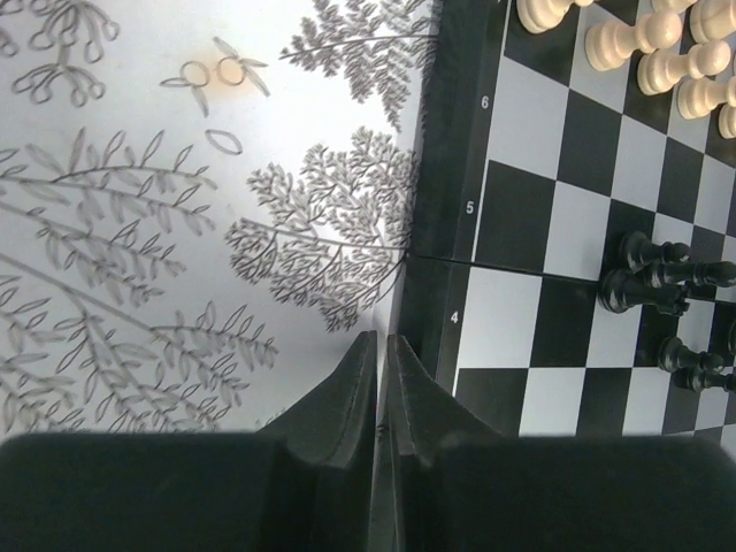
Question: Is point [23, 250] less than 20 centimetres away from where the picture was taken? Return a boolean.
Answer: True

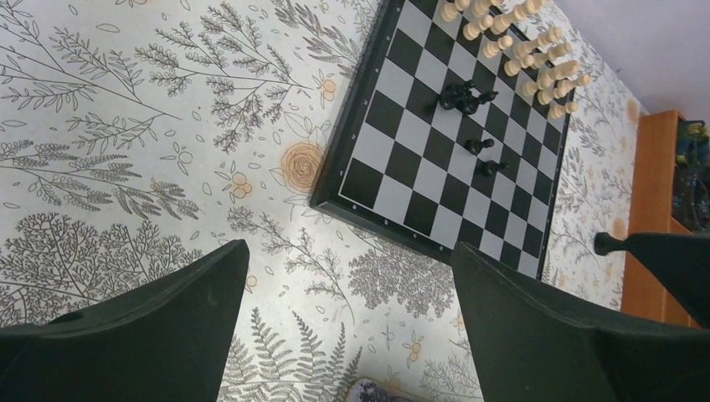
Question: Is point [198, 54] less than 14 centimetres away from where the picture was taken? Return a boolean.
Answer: False

